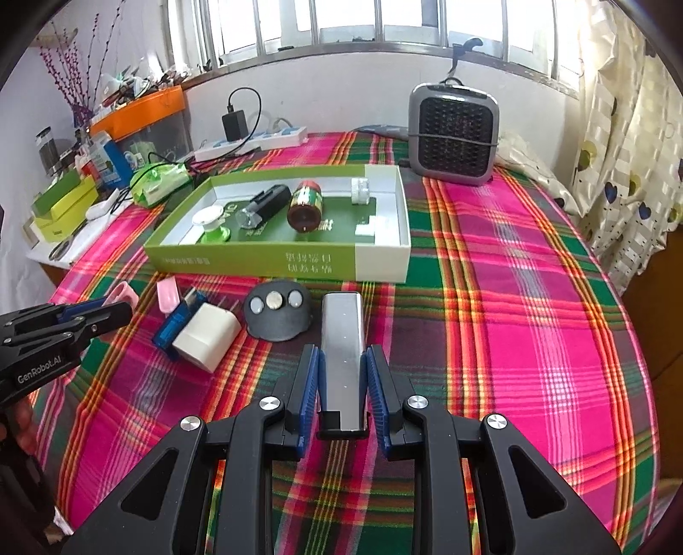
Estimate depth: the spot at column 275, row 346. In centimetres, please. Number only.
16.4

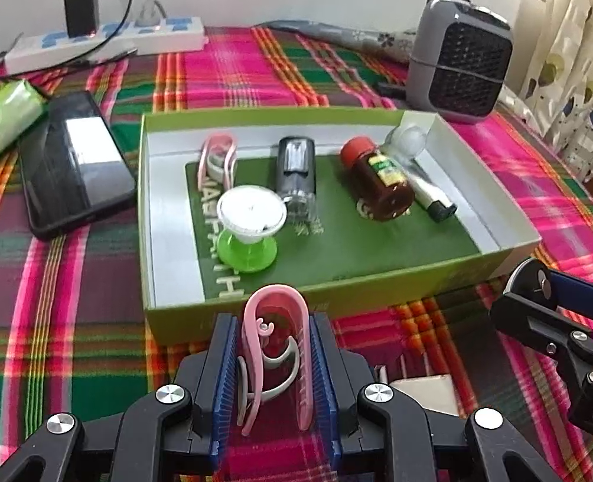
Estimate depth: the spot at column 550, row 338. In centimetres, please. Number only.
12.0

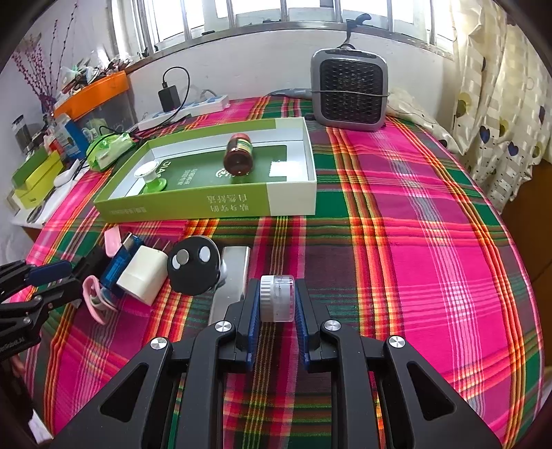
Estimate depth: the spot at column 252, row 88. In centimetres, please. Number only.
48.8

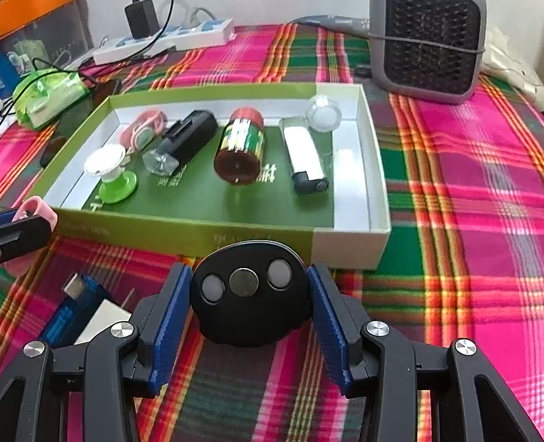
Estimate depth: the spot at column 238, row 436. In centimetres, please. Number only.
11.6

